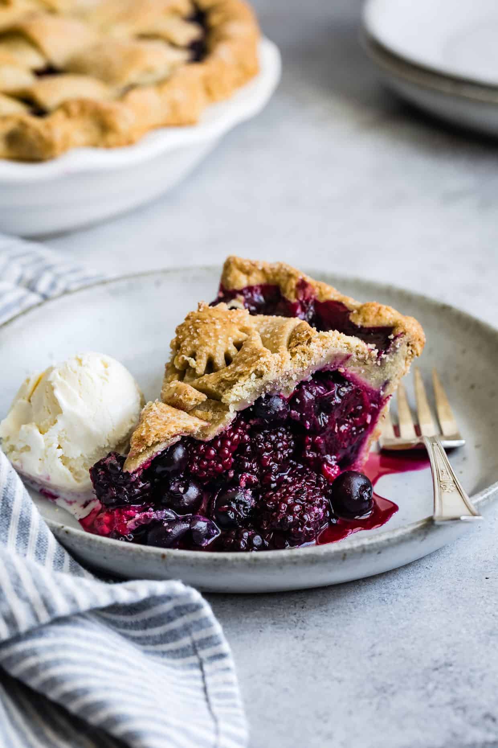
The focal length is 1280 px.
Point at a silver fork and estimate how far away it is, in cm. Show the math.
Position in the image: (434, 445)
Edge pixels: (416, 368), (459, 520)
Apparent size = sqrt((459 - 416)^2 + (520 - 368)^2) = 158 px
Real size: about 6.5 cm
Depth = focal length * real size / apparent size = 1280 * 6.5 / 158 = 52.7 cm
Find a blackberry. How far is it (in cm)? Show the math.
Position in the image: (296, 506)
Edge pixels: (280, 532), (317, 475)
Apparent size = sqrt((317 - 280)^2 + (532 - 475)^2) = 68 px
Real size: about 2.5 cm
Depth = focal length * real size / apparent size = 1280 * 2.5 / 68 = 47.1 cm
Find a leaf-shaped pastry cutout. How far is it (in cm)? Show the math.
Position in the image: (210, 339)
Edge pixels: (174, 366), (246, 310)
Apparent size = sqrt((246 - 174)^2 + (366 - 310)^2) = 91 px
Real size: about 3.7 cm
Depth = focal length * real size / apparent size = 1280 * 3.7 / 91 = 52.0 cm
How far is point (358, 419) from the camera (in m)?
0.527
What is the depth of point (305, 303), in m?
0.543
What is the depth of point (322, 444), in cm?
51.6
